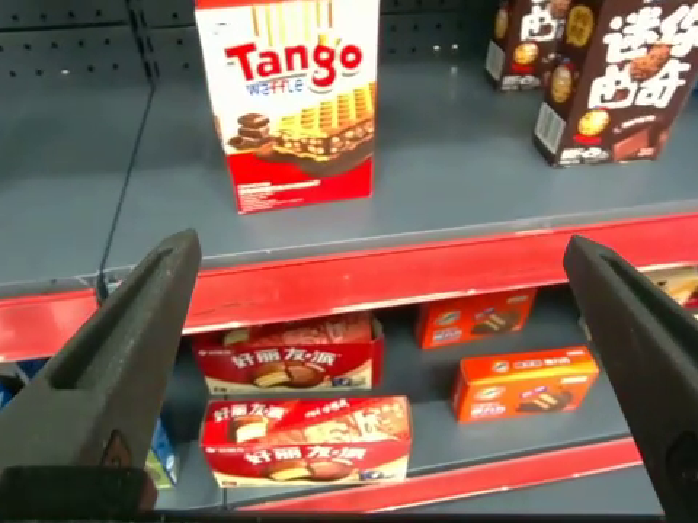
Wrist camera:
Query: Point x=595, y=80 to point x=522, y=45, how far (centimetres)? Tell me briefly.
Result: The segment joining point x=595, y=80 and point x=522, y=45 has a length of 14.2 centimetres.
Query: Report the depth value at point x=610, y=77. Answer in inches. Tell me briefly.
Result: Point x=610, y=77 has a depth from the camera of 12.5 inches.
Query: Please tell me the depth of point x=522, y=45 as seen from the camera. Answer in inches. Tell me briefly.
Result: Along the camera's viewing axis, point x=522, y=45 is 17.2 inches out.
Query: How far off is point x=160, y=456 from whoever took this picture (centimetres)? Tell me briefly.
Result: Point x=160, y=456 has a depth from the camera of 52.2 centimetres.
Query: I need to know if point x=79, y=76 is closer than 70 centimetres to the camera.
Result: yes
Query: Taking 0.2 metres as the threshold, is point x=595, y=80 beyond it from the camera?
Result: yes
